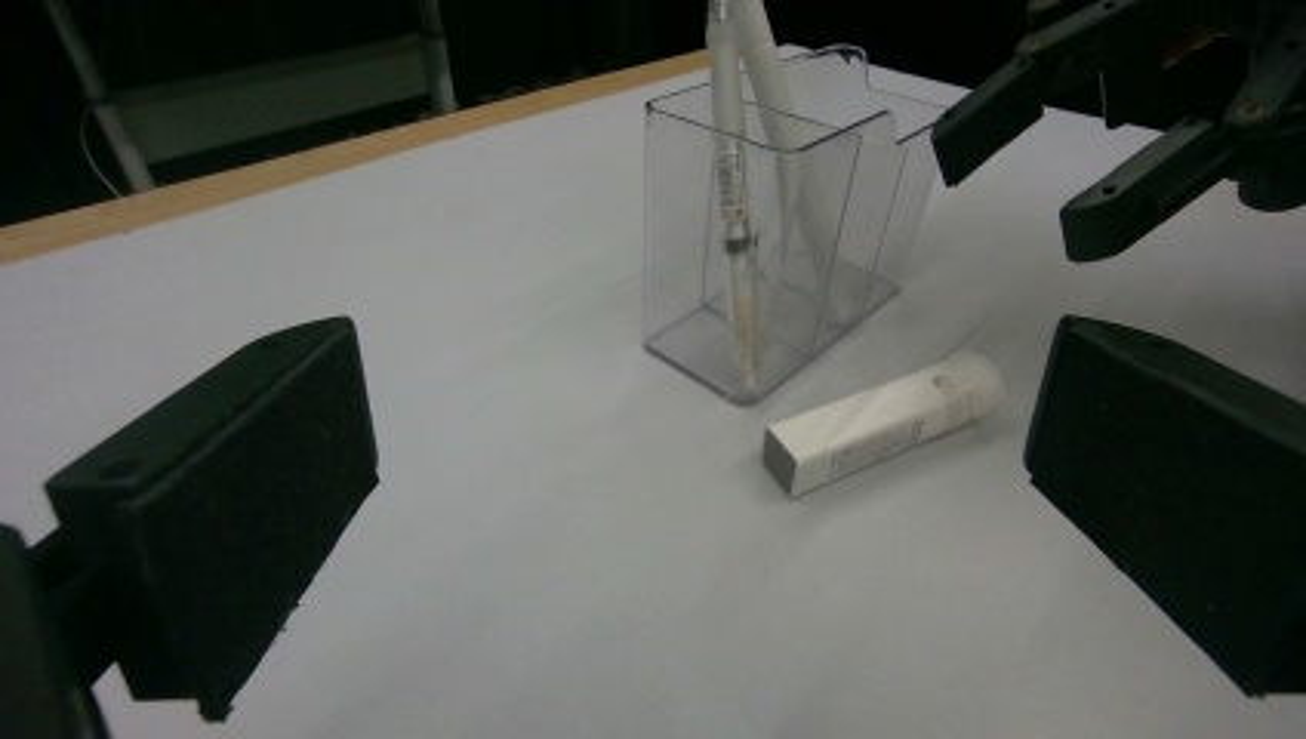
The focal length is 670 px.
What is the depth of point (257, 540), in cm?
6.6
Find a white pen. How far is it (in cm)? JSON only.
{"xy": [722, 44], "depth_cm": 23.5}
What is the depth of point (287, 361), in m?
0.07
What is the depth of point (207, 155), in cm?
153.2
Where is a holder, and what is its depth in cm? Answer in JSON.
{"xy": [842, 183], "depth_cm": 22.5}
